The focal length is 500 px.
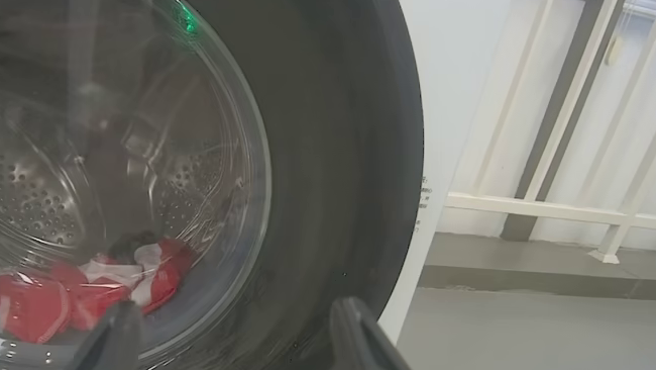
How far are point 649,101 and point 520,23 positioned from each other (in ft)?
1.53

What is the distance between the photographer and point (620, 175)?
1.62 metres

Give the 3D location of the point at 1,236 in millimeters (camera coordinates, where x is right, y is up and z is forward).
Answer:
(-271, -41, 365)

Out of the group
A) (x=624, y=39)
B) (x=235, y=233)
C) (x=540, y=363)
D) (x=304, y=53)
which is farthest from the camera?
(x=624, y=39)

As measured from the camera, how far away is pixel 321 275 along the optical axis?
33.9cm

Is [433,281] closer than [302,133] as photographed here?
No

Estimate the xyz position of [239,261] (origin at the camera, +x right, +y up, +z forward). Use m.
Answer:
(-0.066, -0.058, 0.363)

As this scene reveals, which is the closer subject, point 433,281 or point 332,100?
point 332,100

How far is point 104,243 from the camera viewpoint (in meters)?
0.40

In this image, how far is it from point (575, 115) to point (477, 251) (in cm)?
45.1

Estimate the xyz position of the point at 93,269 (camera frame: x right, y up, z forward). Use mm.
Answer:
(-209, -75, 406)

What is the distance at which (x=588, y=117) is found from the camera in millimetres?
1508

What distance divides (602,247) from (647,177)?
0.25 meters

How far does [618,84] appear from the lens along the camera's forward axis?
147.5 centimetres

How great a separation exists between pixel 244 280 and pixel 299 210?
7.4 cm

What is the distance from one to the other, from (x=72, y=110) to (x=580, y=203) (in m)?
1.61

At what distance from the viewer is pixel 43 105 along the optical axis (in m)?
0.34

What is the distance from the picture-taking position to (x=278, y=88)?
0.30 m

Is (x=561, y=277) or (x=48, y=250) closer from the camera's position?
(x=48, y=250)

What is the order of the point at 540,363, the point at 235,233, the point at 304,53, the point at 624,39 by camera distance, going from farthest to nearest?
1. the point at 624,39
2. the point at 540,363
3. the point at 235,233
4. the point at 304,53

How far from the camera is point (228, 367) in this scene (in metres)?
0.35

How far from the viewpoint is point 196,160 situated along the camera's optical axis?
0.37 m

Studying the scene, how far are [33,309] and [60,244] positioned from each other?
6.0 cm
